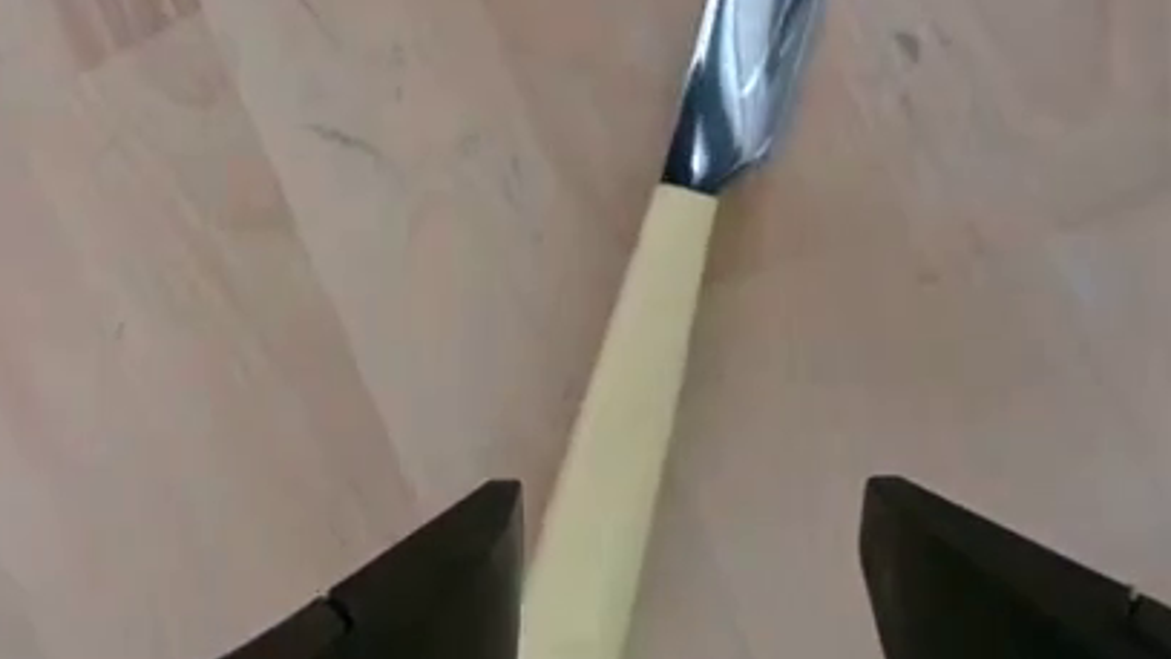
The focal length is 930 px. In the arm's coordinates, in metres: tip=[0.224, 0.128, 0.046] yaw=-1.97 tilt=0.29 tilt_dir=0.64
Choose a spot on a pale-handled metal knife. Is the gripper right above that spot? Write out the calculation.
Pale-handled metal knife: pixel (625, 435)
Spot straight below the gripper: (734, 408)
Gap right in the image ≈ -0.015 m
Gap up in the image ≈ -0.001 m
Image right, in the arm's axes = (cos(yaw), sin(yaw)) = (cos(-1.97), sin(-1.97)) = (-0.389, -0.921)
Image up, in the arm's axes = (-sin(yaw), cos(yaw)) = (0.921, -0.389)
Move = gap right × image right + gap up × image up = -0.015 × (-0.389, -0.921) + (-0.001) × (0.921, -0.389) = (0.005, 0.014) m
Goal = tip + move = (0.224, 0.128) + (0.005, 0.014) = (0.229, 0.142) m
Distance to move = √(0.005² + 0.014²) = 0.015 m
Lined up (within 0.02 m)? 0.015 < 0.02, so yes
